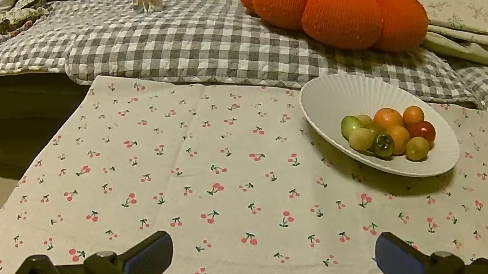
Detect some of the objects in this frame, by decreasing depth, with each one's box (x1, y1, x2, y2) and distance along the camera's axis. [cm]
white plate: [300, 74, 459, 177], 38.9 cm
cherry tomato: [373, 108, 404, 131], 36.8 cm
cherry tomato: [403, 106, 424, 127], 36.8 cm
cherry tomato: [341, 115, 364, 140], 34.5 cm
cherry tomato: [387, 126, 410, 155], 34.1 cm
cherry tomato: [408, 120, 435, 144], 34.0 cm
cherry tomato: [406, 136, 430, 161], 32.5 cm
cherry tomato: [371, 133, 394, 159], 32.1 cm
cherry tomato: [349, 128, 374, 151], 31.9 cm

